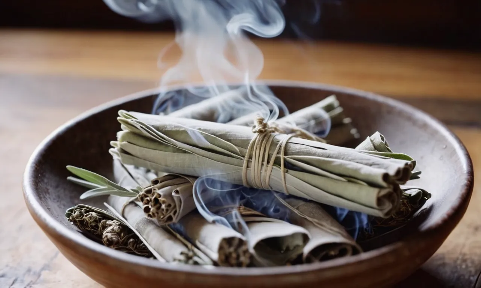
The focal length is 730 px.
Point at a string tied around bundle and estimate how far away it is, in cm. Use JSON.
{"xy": [262, 155], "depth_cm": 31.3}
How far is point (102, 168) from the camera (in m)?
0.39
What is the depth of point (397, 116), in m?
0.39
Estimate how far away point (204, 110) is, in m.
0.38
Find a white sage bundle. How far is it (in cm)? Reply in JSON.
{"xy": [264, 162], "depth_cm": 31.1}
